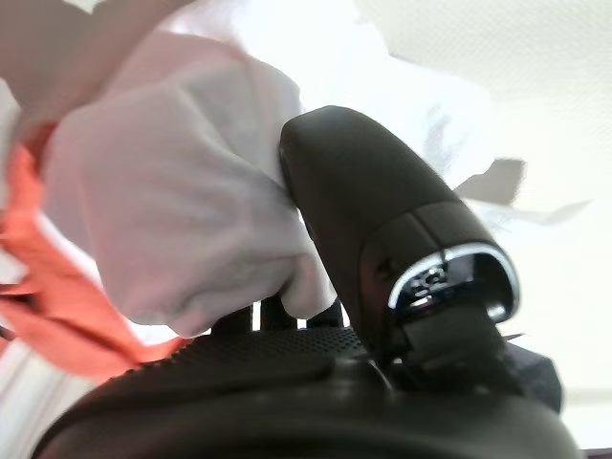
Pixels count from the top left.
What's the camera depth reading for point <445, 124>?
About 5.2 inches.
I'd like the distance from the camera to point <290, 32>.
About 4.3 inches.
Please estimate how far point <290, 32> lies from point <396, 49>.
About 2.4 inches.
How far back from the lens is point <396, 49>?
About 5.6 inches.
